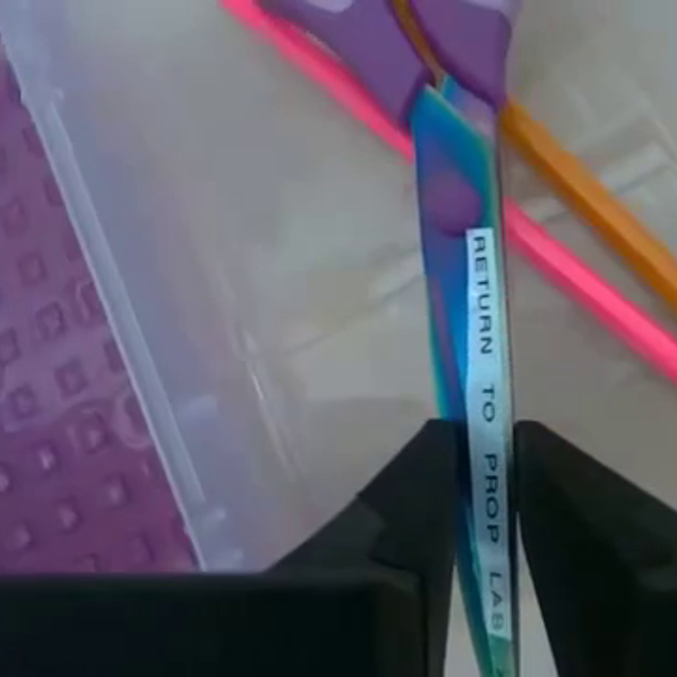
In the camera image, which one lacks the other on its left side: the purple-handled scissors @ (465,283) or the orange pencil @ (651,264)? The purple-handled scissors.
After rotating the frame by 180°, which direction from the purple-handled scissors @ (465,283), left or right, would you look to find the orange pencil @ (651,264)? Left.
